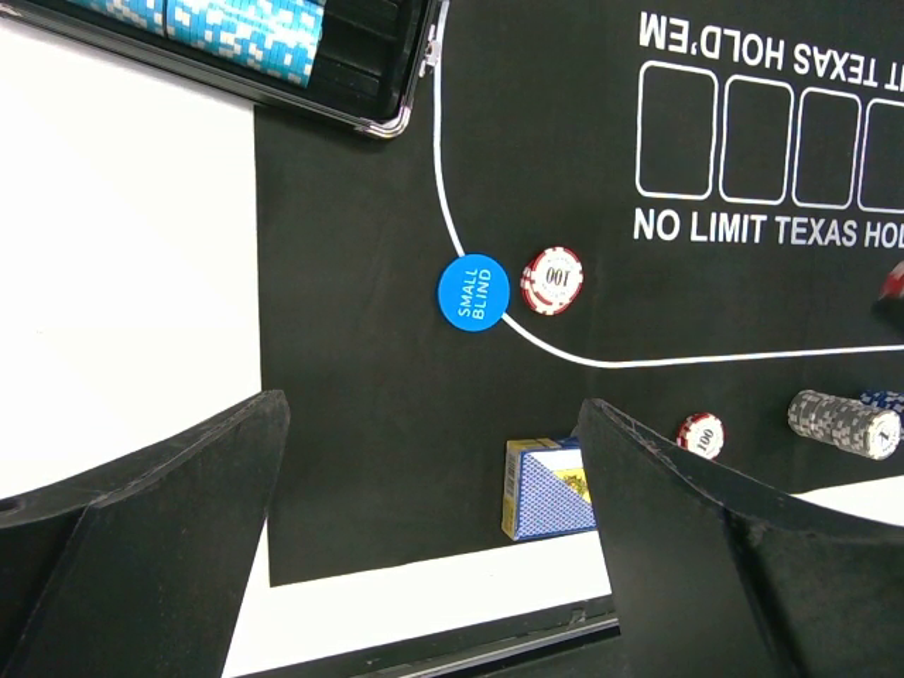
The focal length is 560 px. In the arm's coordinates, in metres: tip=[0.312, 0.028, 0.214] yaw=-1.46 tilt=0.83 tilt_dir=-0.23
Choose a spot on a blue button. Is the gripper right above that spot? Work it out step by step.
Blue button: pixel (472, 293)
Where the gripper would land: (330, 337)
Gap right in the picture ≈ 0.090 m
Gap up in the picture ≈ 0.026 m
Picture right, in the arm's axes = (cos(yaw), sin(yaw)) = (cos(-1.46), sin(-1.46)) = (0.111, -0.994)
Picture up, in the arm's axes = (-sin(yaw), cos(yaw)) = (0.994, 0.111)
Move = gap right × picture right + gap up × picture up = 0.090 × (0.111, -0.994) + 0.026 × (0.994, 0.111) = (0.036, -0.087) m
Target = tip + move = (0.312, 0.028) + (0.036, -0.087) = (0.348, -0.059) m
Distance to move = √(0.036² + (-0.087)²) = 0.094 m
Lined up (within 0.02 m)? 0.094 ≥ 0.02, so no
